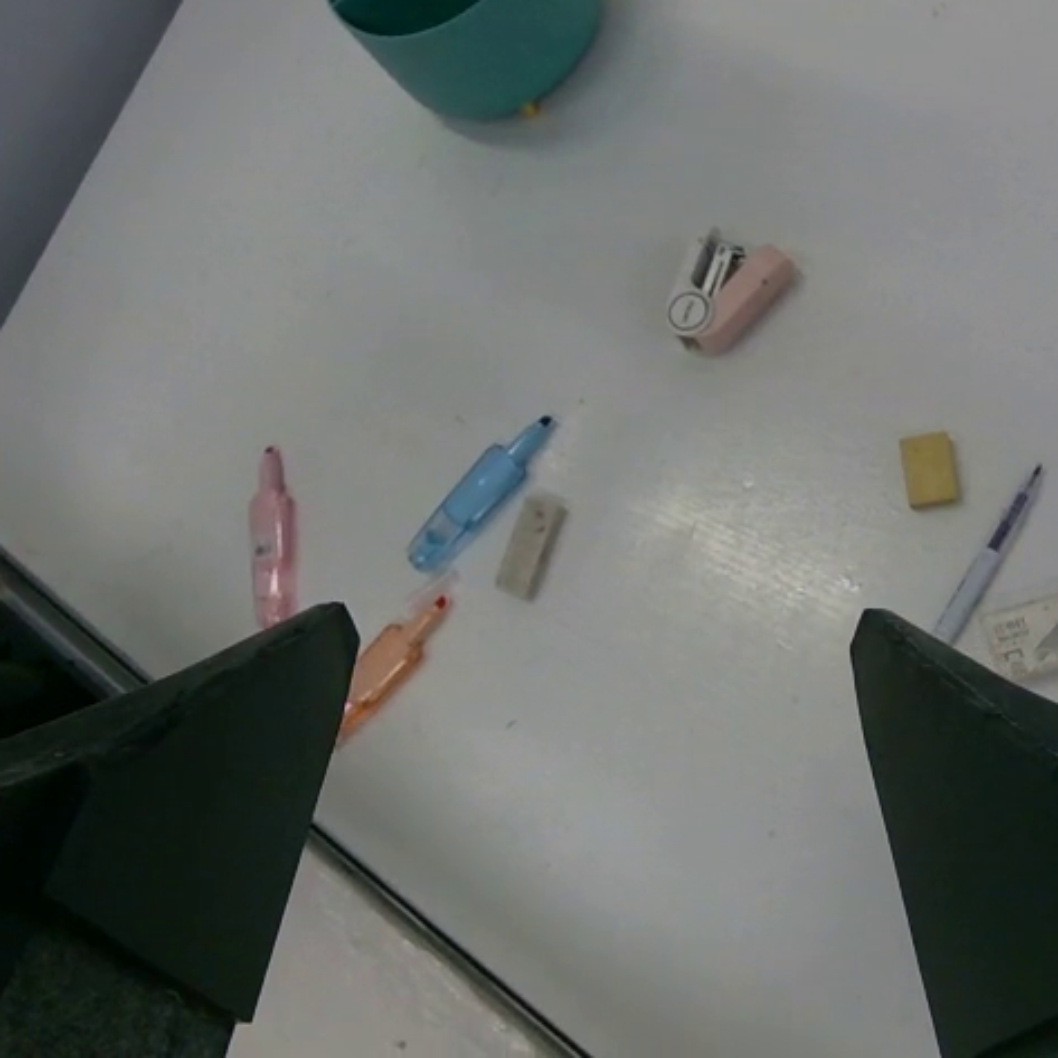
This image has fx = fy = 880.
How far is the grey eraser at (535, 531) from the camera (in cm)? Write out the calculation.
Physical span ≈ 5.6 cm
Edges: (512, 593), (549, 494)
Apparent span = sqrt((549 - 512)^2 + (593 - 494)^2) = 106 px
Distance = focal length * physical span / apparent span = 880 * 5.6 / 106 = 46.5 cm
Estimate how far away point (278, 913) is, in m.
0.121
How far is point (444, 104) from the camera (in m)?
0.527
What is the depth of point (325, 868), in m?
0.479
